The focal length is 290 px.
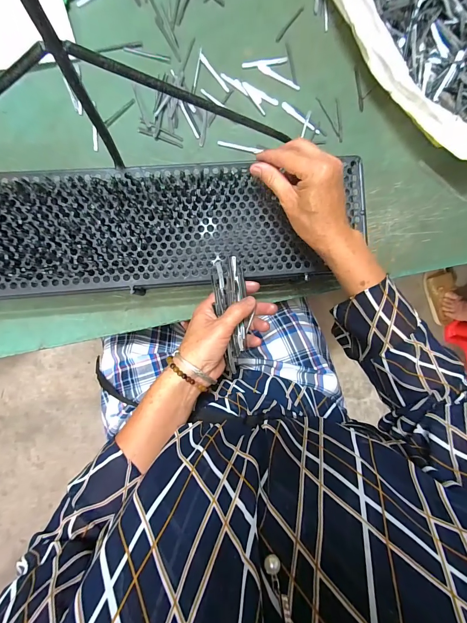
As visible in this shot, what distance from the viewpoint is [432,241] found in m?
0.455

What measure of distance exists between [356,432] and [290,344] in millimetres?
173

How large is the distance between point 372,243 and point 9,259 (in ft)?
1.603

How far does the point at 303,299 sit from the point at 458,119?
1.098 feet

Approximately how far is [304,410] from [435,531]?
0.197 metres

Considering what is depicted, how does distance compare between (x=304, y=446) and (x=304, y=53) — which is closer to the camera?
(x=304, y=446)

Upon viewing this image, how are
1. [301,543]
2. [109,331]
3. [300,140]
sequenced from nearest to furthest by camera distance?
[301,543], [300,140], [109,331]

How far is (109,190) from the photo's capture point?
13.52 inches

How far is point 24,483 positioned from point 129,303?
3.375ft

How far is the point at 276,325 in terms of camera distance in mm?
468

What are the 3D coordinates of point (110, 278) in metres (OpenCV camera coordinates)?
(-0.148, -0.040, 0.346)

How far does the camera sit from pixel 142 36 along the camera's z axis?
0.415m

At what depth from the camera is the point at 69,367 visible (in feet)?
3.275

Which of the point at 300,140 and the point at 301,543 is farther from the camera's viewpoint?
the point at 300,140

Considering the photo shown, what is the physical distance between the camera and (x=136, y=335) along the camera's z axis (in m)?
0.484

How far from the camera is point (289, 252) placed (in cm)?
36.3

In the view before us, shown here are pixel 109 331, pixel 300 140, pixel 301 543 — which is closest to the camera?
pixel 301 543

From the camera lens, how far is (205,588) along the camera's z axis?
0.171 metres

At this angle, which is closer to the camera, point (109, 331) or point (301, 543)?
point (301, 543)

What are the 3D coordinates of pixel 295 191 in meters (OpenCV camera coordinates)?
(0.065, -0.126, 0.303)

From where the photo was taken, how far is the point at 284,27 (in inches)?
16.93

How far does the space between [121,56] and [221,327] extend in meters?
0.416

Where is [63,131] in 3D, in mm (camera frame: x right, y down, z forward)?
(-239, -252, 406)
